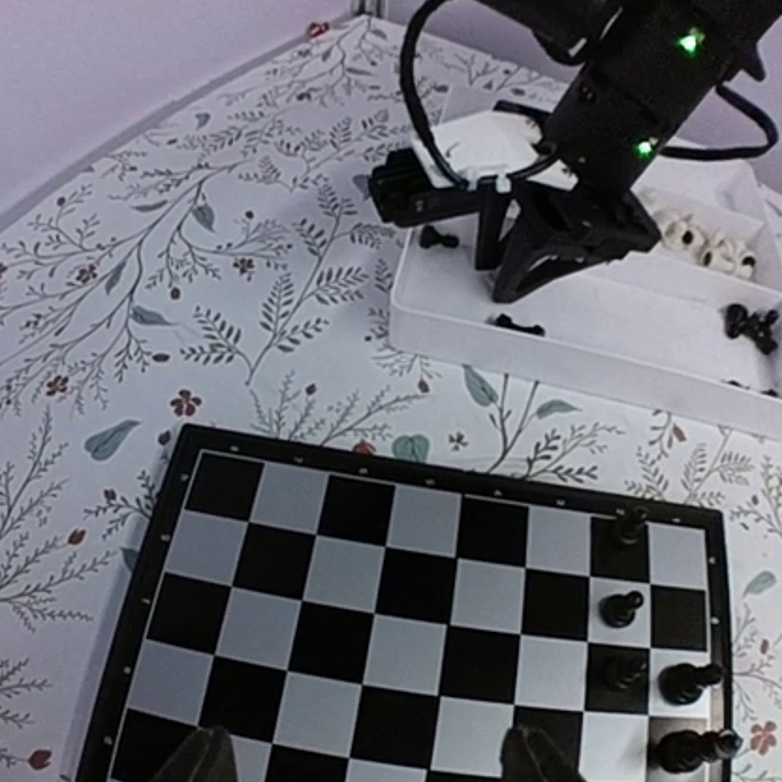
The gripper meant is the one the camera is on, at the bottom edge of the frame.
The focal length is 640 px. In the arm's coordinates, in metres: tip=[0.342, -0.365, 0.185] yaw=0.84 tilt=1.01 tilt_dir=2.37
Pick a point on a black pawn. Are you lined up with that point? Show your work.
Black pawn: pixel (683, 683)
Where the gripper would land if lowered vertically: (346, 780)
Offset right in the picture ~ 0.147 m
Offset up in the picture ~ 0.031 m
Picture right, in the arm's axes = (cos(yaw), sin(yaw)) = (cos(0.84), sin(0.84)) = (0.667, 0.745)
Picture up, in the arm's axes = (-sin(yaw), cos(yaw)) = (-0.745, 0.667)
Move = offset right * picture right + offset up * picture up = 0.147 * (0.667, 0.745) + 0.031 * (-0.745, 0.667) = (0.075, 0.130) m
Goal = tip + move = (0.342, -0.365) + (0.075, 0.130) = (0.417, -0.235) m
Distance to move = sqrt(0.075**2 + 0.130**2) = 0.150 m
Lined up (within 0.02 m)? 0.150 >= 0.02, so no
